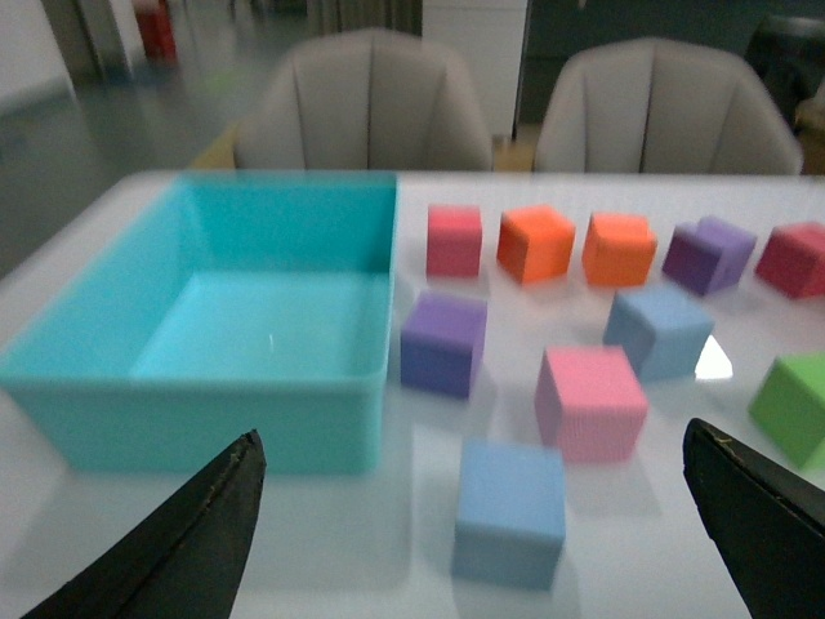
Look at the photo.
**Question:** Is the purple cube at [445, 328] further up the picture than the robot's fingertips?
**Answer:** yes

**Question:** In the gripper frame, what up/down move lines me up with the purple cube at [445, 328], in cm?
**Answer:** down: 13.9

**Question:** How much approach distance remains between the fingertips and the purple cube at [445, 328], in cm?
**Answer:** 26.7

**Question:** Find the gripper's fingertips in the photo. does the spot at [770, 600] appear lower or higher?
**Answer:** lower

